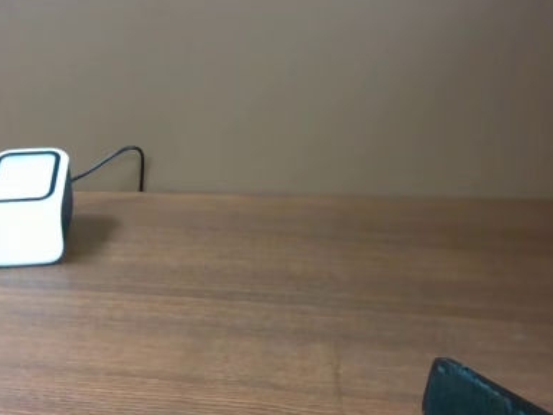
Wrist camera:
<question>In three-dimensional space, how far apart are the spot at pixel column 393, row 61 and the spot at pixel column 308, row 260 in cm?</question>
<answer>About 26.2 centimeters, straight-line.</answer>
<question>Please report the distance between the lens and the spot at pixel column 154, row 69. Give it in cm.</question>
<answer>Somewhere near 56.0 centimeters.</answer>
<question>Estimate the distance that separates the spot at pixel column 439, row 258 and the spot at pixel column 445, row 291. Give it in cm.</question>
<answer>I'd say 6.1 centimeters.</answer>
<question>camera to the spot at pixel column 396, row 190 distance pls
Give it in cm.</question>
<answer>Roughly 65.5 centimeters.</answer>
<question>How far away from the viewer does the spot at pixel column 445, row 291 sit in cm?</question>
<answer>About 46.0 centimeters.</answer>
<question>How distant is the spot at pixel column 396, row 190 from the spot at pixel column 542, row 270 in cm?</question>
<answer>My estimate is 19.8 centimeters.</answer>
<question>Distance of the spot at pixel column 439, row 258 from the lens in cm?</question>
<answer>Estimated at 51.4 centimeters.</answer>
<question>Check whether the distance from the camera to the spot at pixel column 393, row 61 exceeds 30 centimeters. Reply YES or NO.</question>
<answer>YES</answer>
